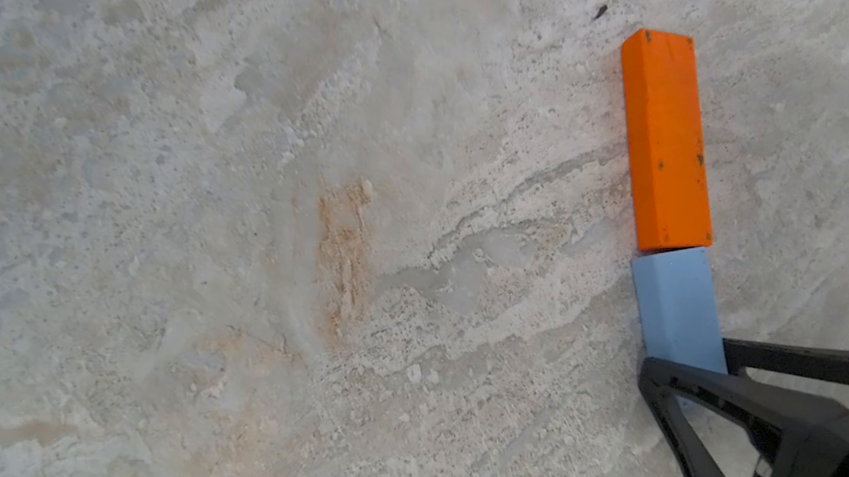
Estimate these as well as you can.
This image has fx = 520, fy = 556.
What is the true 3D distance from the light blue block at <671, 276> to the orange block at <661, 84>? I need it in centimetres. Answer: Estimated: 8 centimetres.
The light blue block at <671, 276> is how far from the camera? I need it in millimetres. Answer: Looks like 213 millimetres.
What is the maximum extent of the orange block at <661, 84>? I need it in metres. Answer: Somewhere around 0.09 metres.
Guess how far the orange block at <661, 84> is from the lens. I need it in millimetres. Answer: Looks like 221 millimetres.
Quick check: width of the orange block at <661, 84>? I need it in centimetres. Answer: About 3 centimetres, judging by the image.
